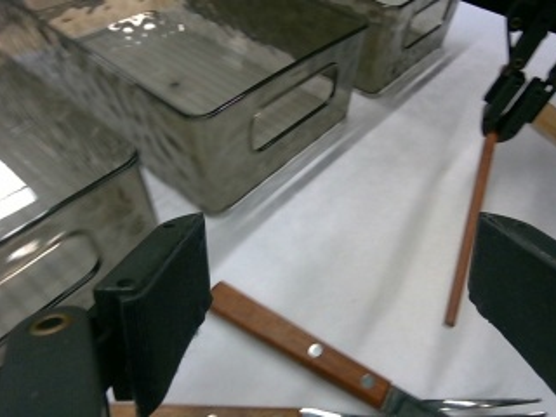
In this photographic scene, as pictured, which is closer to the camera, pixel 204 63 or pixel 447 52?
pixel 204 63

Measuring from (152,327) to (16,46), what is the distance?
31.2 cm

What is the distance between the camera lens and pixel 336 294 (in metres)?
0.206

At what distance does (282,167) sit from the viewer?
0.268 m

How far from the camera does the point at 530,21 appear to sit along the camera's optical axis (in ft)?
0.633

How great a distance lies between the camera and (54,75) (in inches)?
10.81

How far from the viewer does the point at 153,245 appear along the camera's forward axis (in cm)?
8.1

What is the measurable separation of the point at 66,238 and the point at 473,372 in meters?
0.194

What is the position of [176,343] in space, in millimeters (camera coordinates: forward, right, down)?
(80, -21, 28)

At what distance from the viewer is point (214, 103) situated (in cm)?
30.9

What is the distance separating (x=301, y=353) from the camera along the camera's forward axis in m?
0.176

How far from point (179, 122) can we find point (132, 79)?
0.122 ft

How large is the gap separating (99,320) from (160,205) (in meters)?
0.183

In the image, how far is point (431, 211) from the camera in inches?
9.67

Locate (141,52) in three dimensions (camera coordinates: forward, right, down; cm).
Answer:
(35.6, -12.4, -14.3)

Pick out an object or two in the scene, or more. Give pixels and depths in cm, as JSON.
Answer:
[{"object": "wooden-handled fork", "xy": [306, 346], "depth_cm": 17.7}]

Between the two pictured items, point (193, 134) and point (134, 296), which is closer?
point (134, 296)

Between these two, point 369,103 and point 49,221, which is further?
point 369,103
